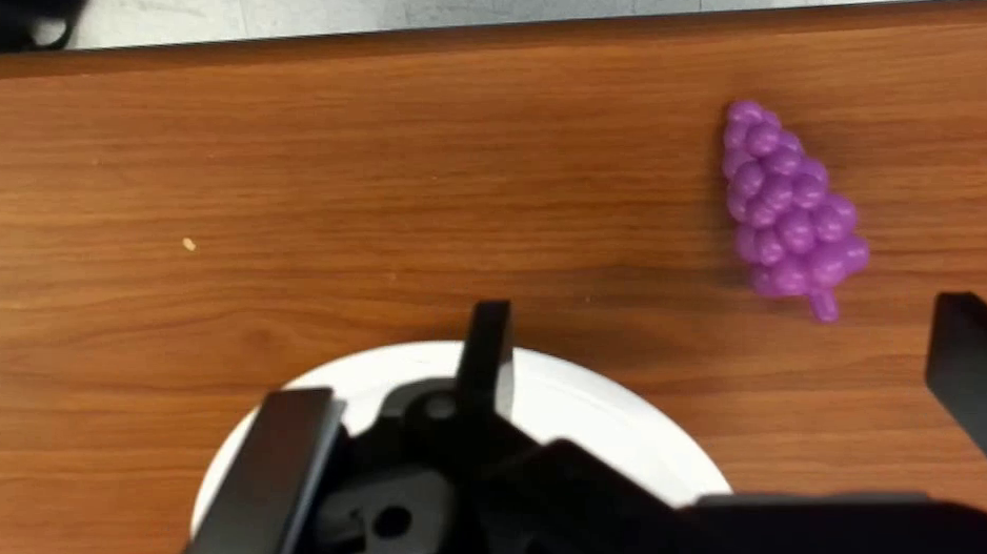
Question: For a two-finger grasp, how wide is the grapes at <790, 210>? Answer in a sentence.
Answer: The true width of the grapes at <790, 210> is 3.5 cm.

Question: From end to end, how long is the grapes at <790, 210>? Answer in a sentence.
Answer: The actual length of the grapes at <790, 210> is close to 8.2 cm.

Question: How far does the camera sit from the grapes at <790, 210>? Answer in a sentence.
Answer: In this image, the depth of the grapes at <790, 210> is roughly 25.0 cm.

